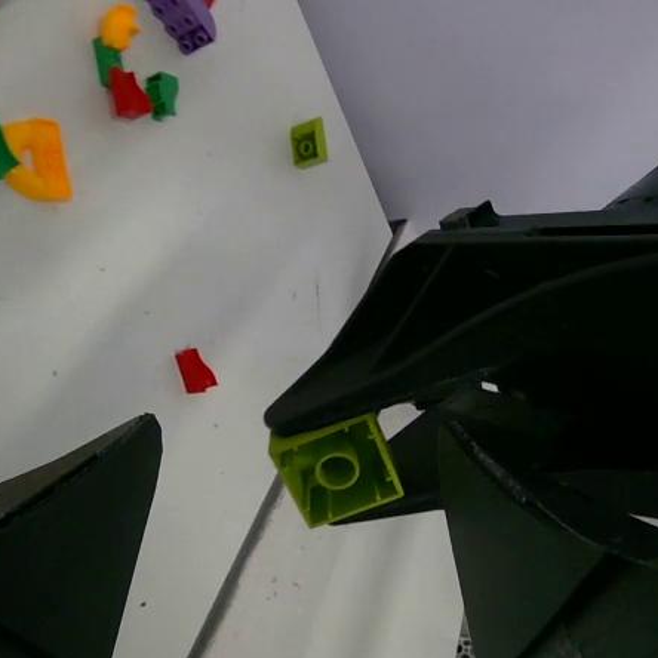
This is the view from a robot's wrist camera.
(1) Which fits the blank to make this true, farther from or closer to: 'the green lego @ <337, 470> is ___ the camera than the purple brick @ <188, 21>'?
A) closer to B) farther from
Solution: A
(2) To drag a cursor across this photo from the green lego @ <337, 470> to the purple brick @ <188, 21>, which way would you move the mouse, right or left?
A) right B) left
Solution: B
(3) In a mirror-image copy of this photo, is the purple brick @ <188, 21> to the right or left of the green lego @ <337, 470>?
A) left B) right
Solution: B
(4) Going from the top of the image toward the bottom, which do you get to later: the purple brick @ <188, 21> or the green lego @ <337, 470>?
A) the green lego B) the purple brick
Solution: A
